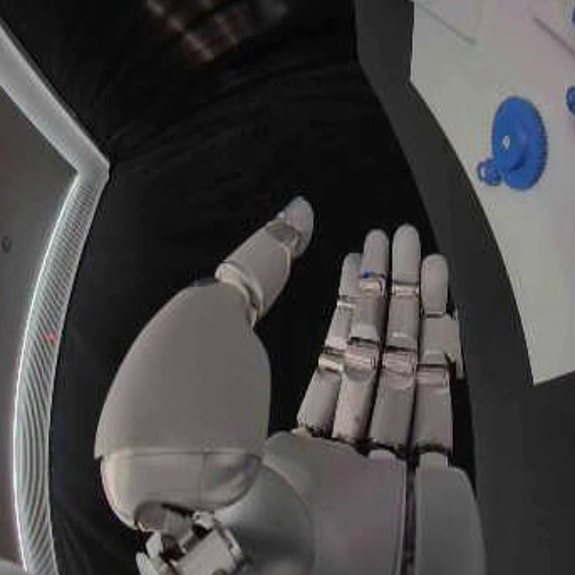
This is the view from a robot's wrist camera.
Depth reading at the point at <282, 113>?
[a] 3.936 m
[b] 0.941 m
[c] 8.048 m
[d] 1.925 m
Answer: [b] 0.941 m
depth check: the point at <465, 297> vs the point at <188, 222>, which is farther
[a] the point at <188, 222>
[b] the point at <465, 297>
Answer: [a] the point at <188, 222>
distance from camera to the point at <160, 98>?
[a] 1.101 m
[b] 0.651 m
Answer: [a] 1.101 m
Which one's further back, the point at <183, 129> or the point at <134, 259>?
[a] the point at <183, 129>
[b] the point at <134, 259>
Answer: [a] the point at <183, 129>
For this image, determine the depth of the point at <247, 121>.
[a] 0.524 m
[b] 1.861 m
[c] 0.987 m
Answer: [c] 0.987 m
